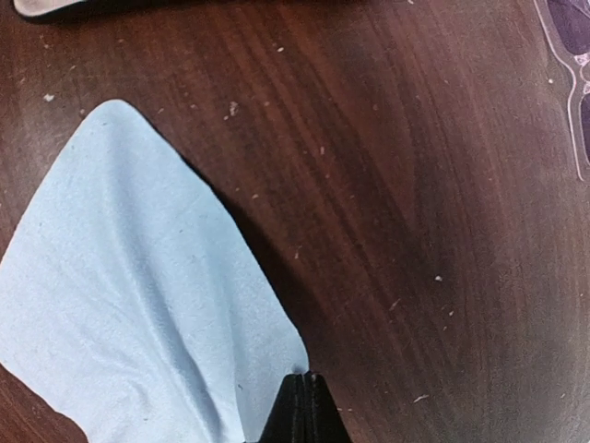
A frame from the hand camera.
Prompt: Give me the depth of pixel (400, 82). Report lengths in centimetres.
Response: Roughly 11.9 cm from the viewpoint.

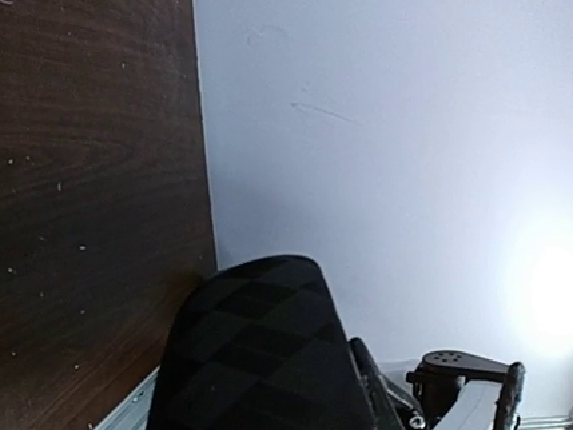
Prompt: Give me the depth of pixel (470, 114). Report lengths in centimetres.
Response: Roughly 73.1 cm from the viewpoint.

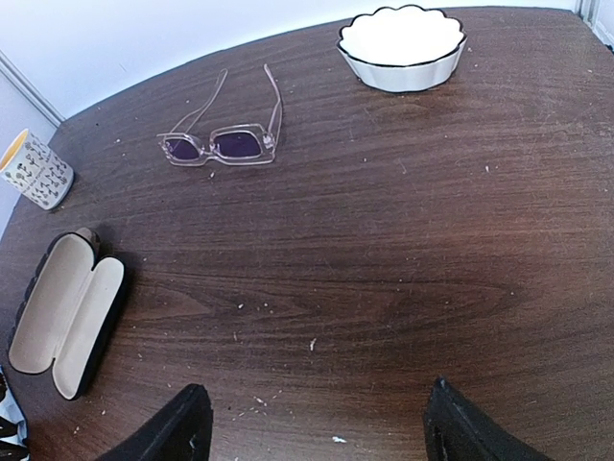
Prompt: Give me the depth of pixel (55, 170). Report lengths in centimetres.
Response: Roughly 40.1 cm from the viewpoint.

